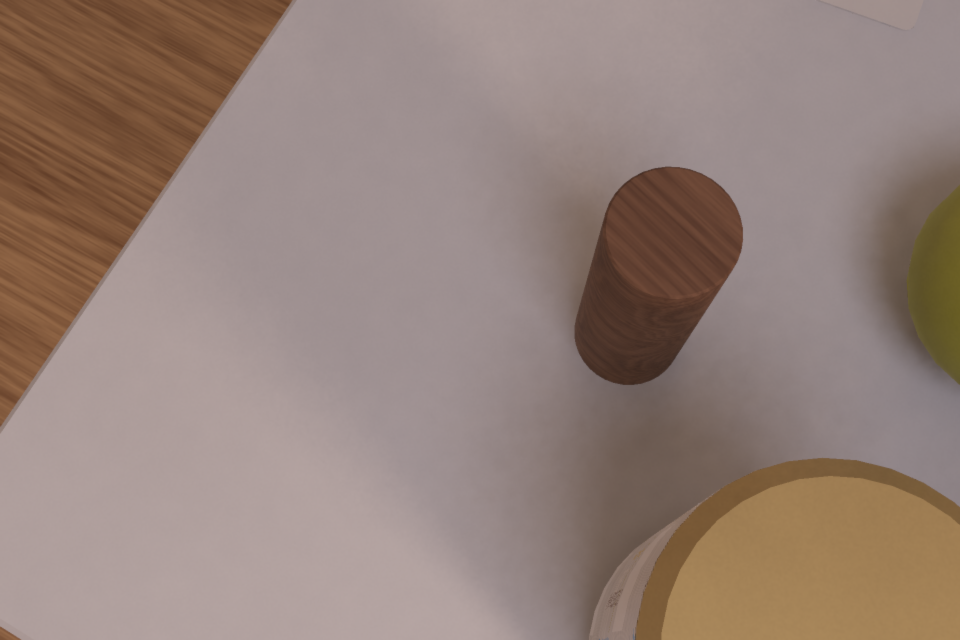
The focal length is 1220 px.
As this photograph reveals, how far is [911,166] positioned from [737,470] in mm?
106

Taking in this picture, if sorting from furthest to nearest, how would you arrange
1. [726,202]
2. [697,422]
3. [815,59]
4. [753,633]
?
[815,59] > [697,422] > [726,202] > [753,633]

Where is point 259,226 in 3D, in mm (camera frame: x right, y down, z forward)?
(-64, -27, 354)

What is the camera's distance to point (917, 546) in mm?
221

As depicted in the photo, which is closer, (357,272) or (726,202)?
(726,202)

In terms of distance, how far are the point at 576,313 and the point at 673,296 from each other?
90 mm

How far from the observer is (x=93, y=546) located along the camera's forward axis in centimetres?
33.0

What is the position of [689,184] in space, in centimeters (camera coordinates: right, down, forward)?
(4.5, -2.9, 26.4)

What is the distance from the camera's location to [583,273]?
350 millimetres

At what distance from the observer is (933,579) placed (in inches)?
8.63

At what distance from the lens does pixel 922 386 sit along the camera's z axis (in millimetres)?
341

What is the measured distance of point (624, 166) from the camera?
14.12 inches

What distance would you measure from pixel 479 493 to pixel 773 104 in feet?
0.48

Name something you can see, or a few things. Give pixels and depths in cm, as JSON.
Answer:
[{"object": "cylinder", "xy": [655, 272], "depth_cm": 25.9}]

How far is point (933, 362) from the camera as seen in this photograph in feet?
1.12

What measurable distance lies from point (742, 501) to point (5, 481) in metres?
0.21

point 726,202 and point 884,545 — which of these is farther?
point 726,202

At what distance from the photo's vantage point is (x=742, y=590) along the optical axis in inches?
8.62
